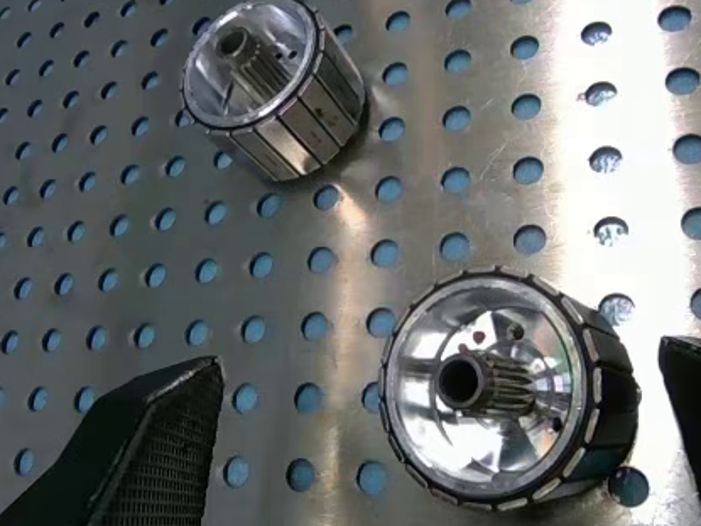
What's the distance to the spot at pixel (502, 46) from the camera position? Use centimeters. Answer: 15.0 cm
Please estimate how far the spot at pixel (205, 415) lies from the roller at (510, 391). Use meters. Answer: 0.047 m
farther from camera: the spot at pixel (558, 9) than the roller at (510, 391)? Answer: Yes
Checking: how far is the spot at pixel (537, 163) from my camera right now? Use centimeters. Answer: 13.8 cm
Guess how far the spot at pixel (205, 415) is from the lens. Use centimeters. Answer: 9.8 cm
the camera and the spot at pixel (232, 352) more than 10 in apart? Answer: No
